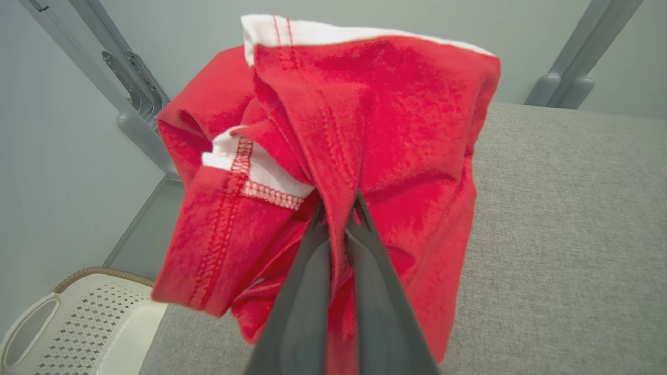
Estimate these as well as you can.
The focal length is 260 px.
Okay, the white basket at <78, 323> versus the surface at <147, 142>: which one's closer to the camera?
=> white basket at <78, 323>
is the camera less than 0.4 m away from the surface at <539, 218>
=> Yes
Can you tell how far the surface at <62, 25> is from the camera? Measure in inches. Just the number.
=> 13.8
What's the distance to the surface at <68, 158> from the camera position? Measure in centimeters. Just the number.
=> 38.9
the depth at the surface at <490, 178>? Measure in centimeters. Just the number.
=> 19.4
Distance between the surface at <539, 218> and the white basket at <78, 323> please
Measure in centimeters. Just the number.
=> 63.9
